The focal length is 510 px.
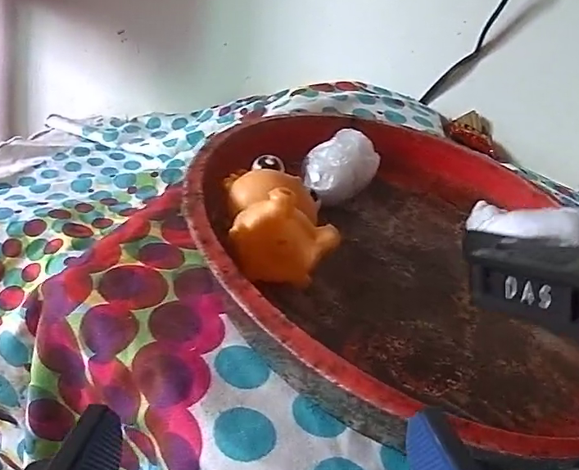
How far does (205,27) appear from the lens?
647mm

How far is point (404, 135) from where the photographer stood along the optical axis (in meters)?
0.427

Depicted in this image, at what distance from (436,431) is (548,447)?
0.322 feet

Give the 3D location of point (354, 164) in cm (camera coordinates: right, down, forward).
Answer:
(4.4, -4.8, 34.1)

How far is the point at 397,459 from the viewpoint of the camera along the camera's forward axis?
0.190 meters

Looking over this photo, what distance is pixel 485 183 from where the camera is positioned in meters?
0.426

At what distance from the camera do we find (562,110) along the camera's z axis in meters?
0.529

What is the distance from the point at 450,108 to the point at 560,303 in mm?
490

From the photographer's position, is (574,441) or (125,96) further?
(125,96)

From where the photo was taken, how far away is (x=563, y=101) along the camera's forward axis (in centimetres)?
52.3

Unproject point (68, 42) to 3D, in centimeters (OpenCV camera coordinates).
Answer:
(-35.7, -32.3, 73.1)

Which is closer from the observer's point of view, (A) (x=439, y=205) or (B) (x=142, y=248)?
(B) (x=142, y=248)

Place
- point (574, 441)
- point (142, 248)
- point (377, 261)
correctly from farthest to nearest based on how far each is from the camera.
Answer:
point (377, 261)
point (142, 248)
point (574, 441)

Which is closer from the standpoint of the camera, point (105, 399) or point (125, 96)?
point (105, 399)

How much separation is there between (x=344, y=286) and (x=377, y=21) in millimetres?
413

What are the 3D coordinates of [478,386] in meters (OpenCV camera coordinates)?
(0.098, 0.076, 0.237)

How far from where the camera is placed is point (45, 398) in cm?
23.4

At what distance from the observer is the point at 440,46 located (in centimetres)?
55.3

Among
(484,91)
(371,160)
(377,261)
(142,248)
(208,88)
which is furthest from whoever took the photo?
(208,88)

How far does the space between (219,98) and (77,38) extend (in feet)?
0.905

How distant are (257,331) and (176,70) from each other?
1.914 feet

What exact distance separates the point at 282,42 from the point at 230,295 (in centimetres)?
50.4

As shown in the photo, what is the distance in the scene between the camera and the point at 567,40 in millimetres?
489
